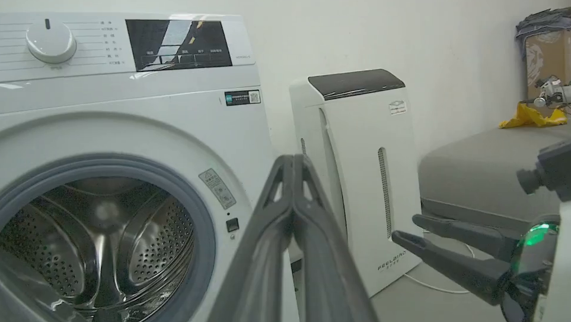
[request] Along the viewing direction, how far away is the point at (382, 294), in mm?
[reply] It's roughly 981 mm from the lens.
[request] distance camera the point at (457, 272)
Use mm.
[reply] Its depth is about 196 mm.
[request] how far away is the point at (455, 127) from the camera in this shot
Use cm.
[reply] Estimated at 151.0 cm.
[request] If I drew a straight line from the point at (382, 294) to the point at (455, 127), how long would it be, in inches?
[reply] Estimated: 40.0 in.
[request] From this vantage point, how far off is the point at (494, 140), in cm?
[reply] Approximately 134.1 cm.
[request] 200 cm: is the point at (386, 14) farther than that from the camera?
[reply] No.
